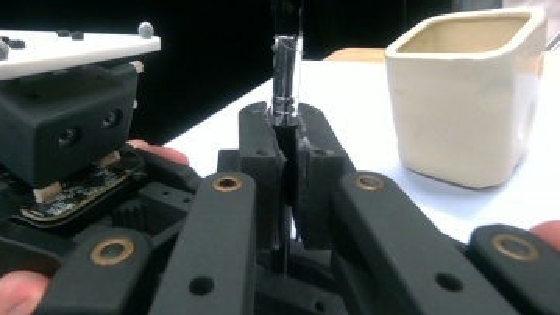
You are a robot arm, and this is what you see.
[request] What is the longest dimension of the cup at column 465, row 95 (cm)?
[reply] 13.1 cm
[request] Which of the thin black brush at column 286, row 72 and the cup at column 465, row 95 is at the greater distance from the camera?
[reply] the cup
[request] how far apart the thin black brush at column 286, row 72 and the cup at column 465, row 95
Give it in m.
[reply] 0.171 m
